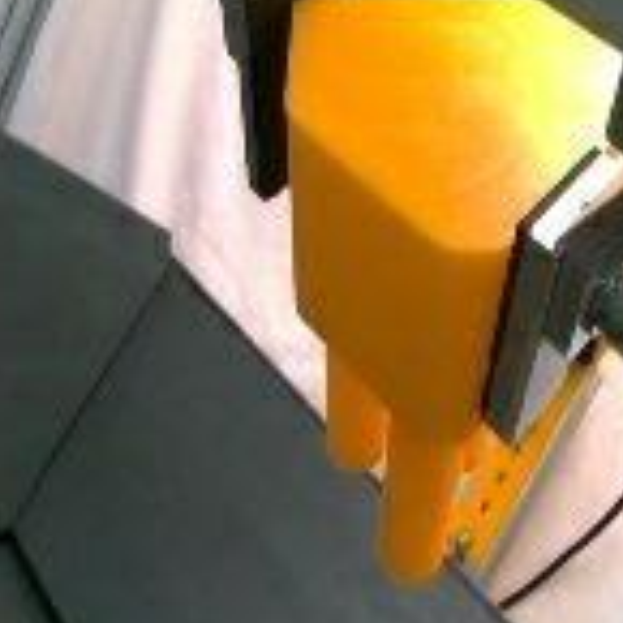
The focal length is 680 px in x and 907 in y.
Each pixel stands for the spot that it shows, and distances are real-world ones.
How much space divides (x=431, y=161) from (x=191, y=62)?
715mm

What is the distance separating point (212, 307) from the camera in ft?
1.865

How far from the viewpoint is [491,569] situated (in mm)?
492

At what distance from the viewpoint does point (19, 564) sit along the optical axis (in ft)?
1.406

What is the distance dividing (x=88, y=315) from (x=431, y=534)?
0.404 m

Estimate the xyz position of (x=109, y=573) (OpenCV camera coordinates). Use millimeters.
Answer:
(-126, 123, 416)

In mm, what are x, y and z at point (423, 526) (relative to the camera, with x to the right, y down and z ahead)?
(28, 40, 162)

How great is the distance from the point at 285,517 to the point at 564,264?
0.363m

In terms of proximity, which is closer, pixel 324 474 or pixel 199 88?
pixel 324 474

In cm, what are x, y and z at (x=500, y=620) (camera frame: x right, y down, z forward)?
(11.8, 14.4, 40.2)

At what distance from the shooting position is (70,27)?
911mm

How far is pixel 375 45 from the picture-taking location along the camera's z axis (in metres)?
0.141

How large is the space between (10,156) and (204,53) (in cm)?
34.9

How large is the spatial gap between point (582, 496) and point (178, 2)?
60.9 centimetres

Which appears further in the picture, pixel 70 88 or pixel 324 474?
pixel 70 88

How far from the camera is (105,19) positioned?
2.896 ft

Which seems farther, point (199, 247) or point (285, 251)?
point (199, 247)

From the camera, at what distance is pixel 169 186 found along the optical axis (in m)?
0.777

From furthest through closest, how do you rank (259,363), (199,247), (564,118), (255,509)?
1. (199,247)
2. (259,363)
3. (255,509)
4. (564,118)

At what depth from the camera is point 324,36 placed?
14.3 centimetres

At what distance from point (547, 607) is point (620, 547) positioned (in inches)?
2.46

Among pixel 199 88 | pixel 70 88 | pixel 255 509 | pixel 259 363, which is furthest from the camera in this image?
pixel 70 88

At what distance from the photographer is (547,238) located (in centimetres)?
10.2
